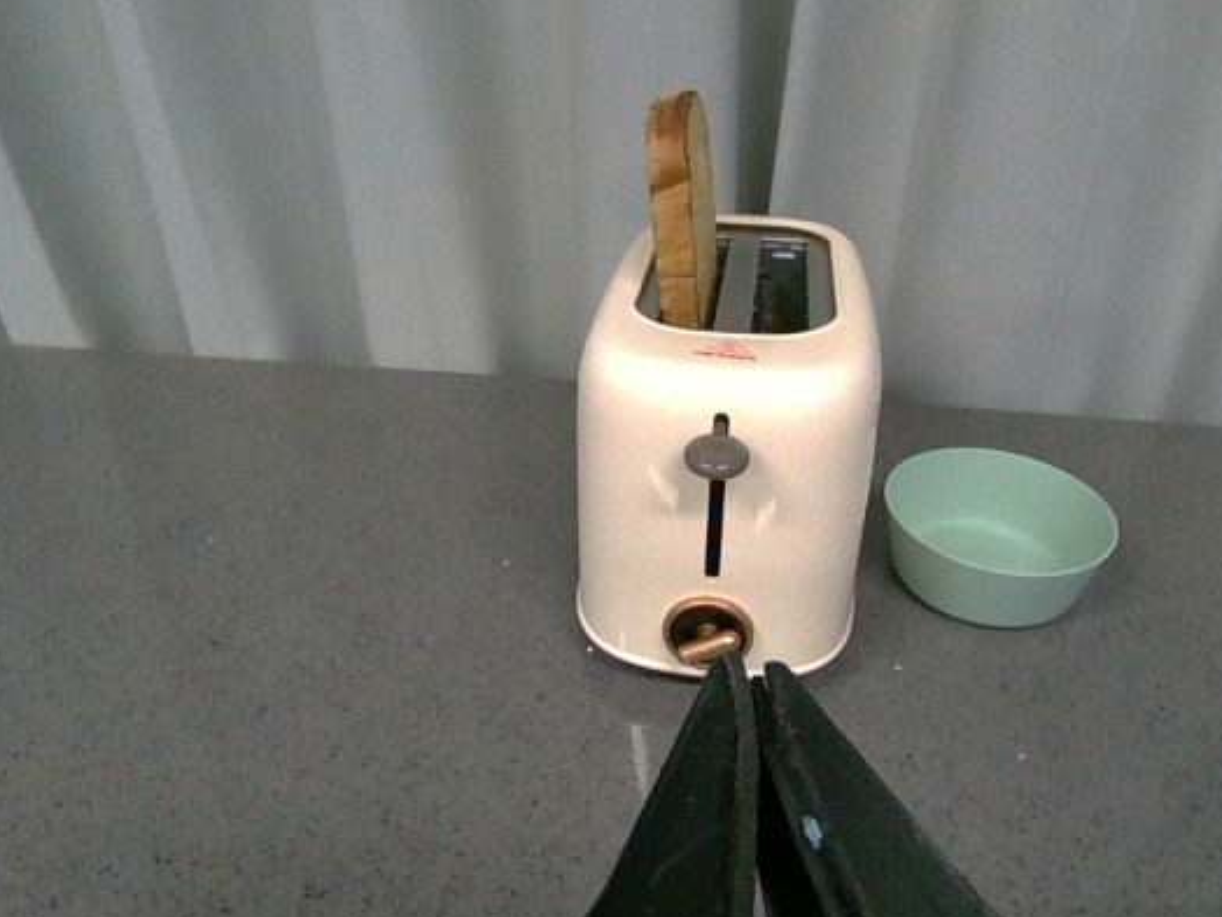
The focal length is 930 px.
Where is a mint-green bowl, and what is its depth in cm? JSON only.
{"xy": [999, 535], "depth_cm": 54.7}
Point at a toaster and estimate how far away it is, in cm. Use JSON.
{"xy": [724, 435], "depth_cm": 34.7}
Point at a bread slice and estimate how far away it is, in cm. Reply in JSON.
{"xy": [684, 204], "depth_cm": 38.7}
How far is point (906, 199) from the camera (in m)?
0.622
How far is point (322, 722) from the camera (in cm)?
41.4
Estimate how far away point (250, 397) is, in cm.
69.7
